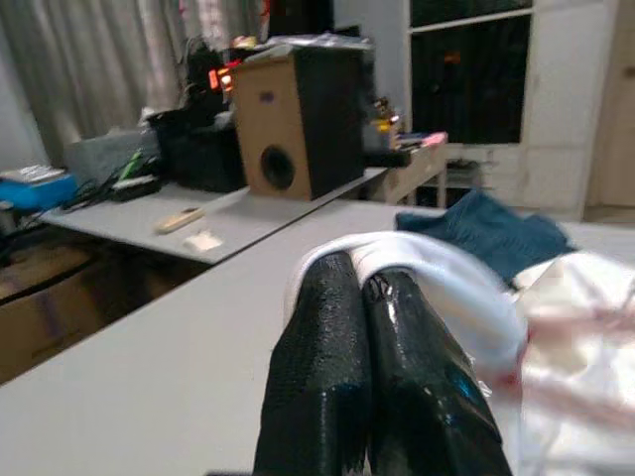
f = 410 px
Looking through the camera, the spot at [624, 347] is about 281 mm away.
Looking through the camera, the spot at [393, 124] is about 1325 mm away.
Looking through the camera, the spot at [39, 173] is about 1220 mm away.
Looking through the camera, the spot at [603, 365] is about 258 mm away.
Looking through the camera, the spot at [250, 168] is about 1073 mm away.
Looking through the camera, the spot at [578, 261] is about 351 mm away.
